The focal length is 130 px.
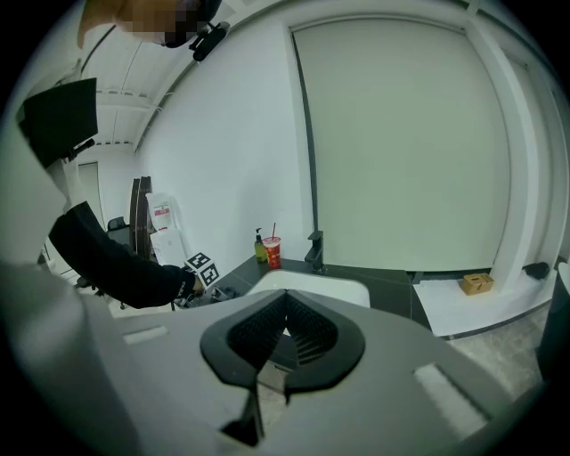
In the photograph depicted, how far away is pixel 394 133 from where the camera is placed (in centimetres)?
54.8

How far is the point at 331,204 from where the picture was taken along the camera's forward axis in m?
0.820

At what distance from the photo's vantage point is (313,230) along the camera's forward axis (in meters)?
0.889

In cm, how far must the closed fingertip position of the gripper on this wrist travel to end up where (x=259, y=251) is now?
59.6

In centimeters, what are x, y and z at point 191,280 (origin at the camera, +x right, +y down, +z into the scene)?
(-26.9, 15.2, 29.7)

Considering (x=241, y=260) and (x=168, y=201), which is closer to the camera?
(x=241, y=260)

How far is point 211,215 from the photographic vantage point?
1.009 metres

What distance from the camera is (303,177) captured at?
2.337ft

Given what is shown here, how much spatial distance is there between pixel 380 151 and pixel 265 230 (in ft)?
2.707

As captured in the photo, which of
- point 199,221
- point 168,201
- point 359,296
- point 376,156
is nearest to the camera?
point 359,296

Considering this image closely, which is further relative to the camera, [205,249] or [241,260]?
[205,249]

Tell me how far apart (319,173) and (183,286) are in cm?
84.7

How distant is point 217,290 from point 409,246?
103.2cm

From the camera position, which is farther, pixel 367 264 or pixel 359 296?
pixel 367 264

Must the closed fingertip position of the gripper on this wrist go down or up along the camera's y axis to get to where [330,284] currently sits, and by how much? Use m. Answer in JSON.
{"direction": "down", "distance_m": 0.194}

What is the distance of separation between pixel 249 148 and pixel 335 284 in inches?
33.47

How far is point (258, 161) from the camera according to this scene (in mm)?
724

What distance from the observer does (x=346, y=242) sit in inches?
33.30

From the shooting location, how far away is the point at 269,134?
0.656m

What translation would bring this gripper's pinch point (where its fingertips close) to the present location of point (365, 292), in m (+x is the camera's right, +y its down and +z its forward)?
(0.278, 0.195, 0.309)

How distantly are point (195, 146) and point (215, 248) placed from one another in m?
0.920

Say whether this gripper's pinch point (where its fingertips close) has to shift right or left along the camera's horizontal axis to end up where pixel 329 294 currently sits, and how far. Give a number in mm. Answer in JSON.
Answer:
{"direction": "right", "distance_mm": 162}

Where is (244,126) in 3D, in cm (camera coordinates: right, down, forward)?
(-28.7, -61.0, 69.8)

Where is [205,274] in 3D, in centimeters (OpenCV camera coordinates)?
(-23.3, 13.9, 31.6)

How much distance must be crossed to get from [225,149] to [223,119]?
0.233 metres

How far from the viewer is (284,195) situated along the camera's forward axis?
2.345ft

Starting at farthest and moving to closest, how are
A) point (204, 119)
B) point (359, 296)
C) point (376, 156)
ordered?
point (204, 119)
point (376, 156)
point (359, 296)
